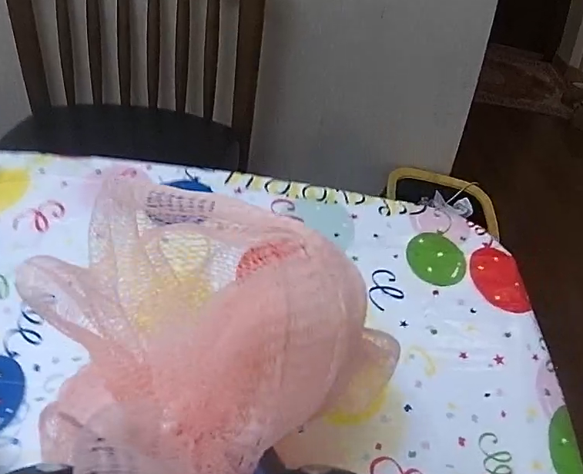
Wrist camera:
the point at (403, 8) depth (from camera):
92.9 cm
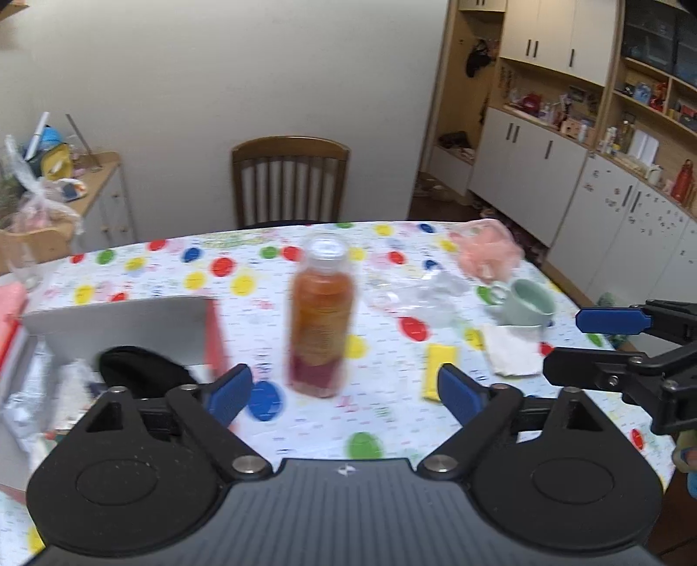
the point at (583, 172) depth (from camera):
156.9 cm
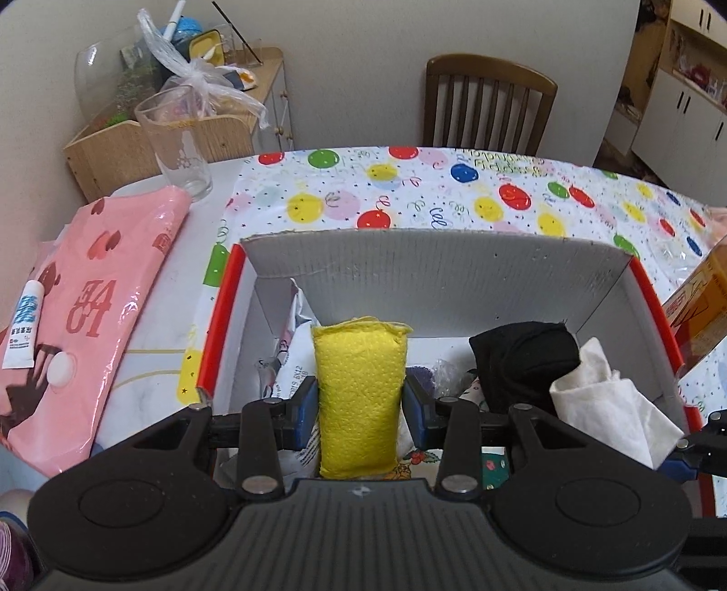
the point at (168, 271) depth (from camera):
31.2 cm
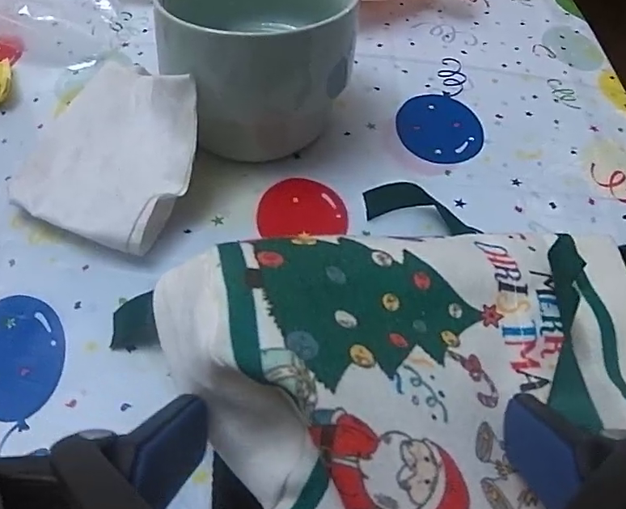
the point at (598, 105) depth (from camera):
31.0 cm
